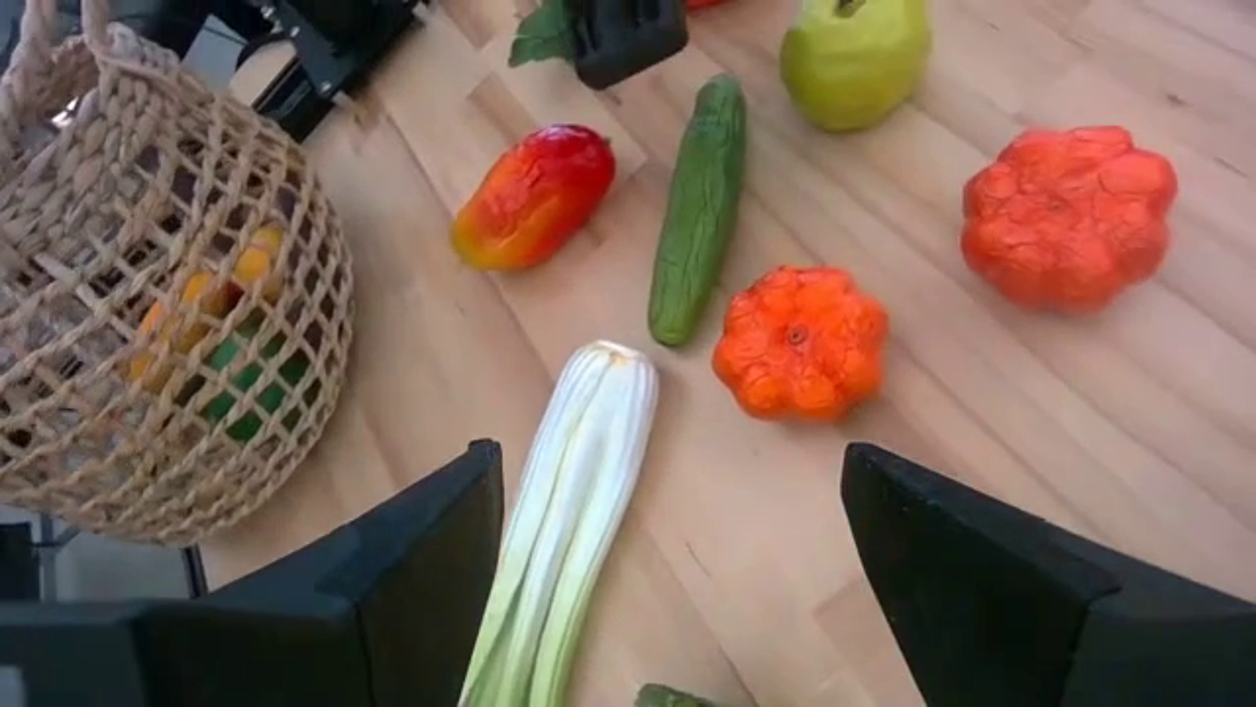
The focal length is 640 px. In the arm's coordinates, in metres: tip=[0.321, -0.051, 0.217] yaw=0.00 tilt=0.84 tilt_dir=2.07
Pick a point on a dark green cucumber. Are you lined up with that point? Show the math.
Dark green cucumber: pixel (699, 203)
Where the gripper would land if it went straight down: (869, 542)
Error right in the image ≈ -0.061 m
Error up in the image ≈ 0.179 m
Image right, in the arm's axes = (cos(yaw), sin(yaw)) = (cos(0.00), sin(0.00)) = (1.000, 0.000)
Image up, in the arm's axes = (-sin(yaw), cos(yaw)) = (0.000, 1.000)
Move = error right × image right + error up × image up = -0.061 × (1.000, 0.000) + 0.179 × (0.000, 1.000) = (-0.061, 0.179) m
Goal = tip + move = (0.321, -0.051) + (-0.061, 0.179) = (0.260, 0.128) m
Length of the move = √((-0.061)² + 0.179²) = 0.189 m
Lined up (within 0.02 m)? 0.189 ≥ 0.02, so no
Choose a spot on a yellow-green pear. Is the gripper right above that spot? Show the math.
Yellow-green pear: pixel (852, 57)
Where the gripper would land if it went straight down: (869, 542)
Error right in the image ≈ 0.029 m, after correcting for the viewing angle (in raw pixels, the point is left of the landing spot)
Error up in the image ≈ 0.219 m
Image right, in the arm's axes = (cos(yaw), sin(yaw)) = (cos(0.00), sin(0.00)) = (1.000, 0.000)
Image up, in the arm's axes = (-sin(yaw), cos(yaw)) = (0.000, 1.000)
Move = error right × image right + error up × image up = 0.029 × (1.000, 0.000) + 0.219 × (0.000, 1.000) = (0.029, 0.219) m
Goal = tip + move = (0.321, -0.051) + (0.029, 0.219) = (0.350, 0.168) m
Length of the move = √(0.029² + 0.219²) = 0.221 m
Lined up (within 0.02 m)? 0.221 ≥ 0.02, so no
